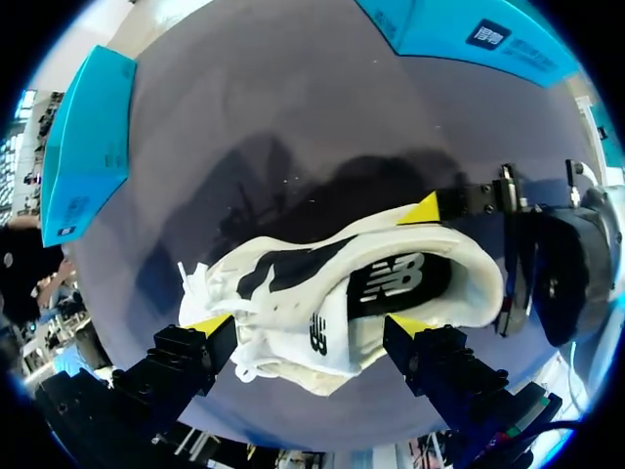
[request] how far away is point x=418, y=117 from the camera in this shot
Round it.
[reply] 6 inches.
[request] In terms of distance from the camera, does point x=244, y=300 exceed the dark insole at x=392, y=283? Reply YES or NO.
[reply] NO.
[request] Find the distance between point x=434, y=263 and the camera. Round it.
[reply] 6 inches.
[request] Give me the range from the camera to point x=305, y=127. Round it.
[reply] 7 inches.
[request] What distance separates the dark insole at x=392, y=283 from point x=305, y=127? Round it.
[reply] 6 inches.
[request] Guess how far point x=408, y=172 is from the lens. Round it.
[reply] 7 inches.
